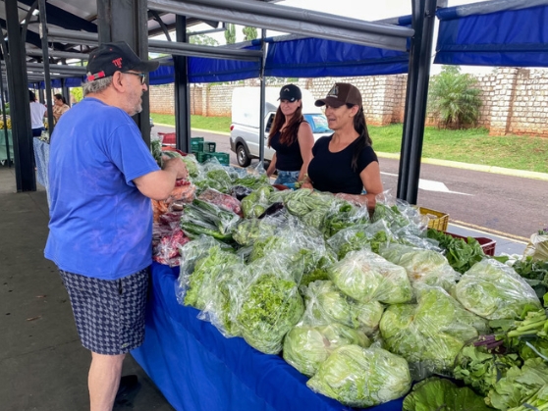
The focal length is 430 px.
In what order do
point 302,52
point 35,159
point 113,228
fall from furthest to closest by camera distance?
point 35,159 → point 302,52 → point 113,228

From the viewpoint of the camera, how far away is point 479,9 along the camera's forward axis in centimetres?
361

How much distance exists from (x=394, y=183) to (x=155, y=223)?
27.8ft

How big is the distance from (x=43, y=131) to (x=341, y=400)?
9.80 meters

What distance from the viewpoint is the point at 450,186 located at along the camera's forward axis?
10822mm

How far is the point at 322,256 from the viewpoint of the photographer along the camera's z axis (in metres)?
1.87

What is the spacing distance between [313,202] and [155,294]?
1.01 m

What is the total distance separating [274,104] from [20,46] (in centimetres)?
615

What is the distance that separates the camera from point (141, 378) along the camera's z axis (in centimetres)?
292

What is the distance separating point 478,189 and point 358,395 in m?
10.6

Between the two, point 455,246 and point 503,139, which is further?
point 503,139

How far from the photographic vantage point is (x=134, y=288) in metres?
2.14

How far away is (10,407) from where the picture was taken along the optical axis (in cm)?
257

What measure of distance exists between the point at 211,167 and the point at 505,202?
26.2 feet

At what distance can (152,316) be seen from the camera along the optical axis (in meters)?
2.46

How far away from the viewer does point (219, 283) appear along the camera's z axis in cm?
182

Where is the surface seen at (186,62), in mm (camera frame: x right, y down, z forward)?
(-1652, -2692, 8081)

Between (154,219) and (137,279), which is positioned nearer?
(137,279)

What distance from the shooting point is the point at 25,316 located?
365 centimetres

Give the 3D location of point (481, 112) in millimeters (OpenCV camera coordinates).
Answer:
(8313, -3736, 17429)

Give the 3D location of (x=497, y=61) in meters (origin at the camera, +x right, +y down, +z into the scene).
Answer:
(1.85, -1.20, 3.62)

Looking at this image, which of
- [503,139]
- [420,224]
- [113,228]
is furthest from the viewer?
[503,139]
